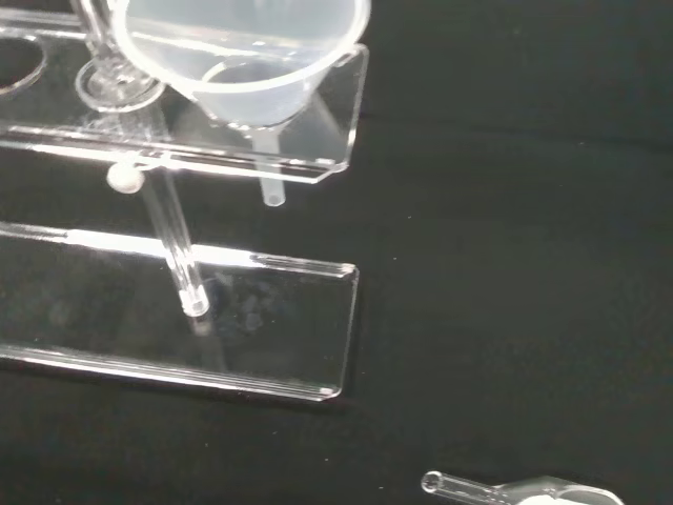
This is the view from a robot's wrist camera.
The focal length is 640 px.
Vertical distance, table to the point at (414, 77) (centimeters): 0.0
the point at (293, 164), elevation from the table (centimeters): 18.2
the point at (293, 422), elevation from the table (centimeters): 0.0
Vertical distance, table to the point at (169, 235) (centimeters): 8.3
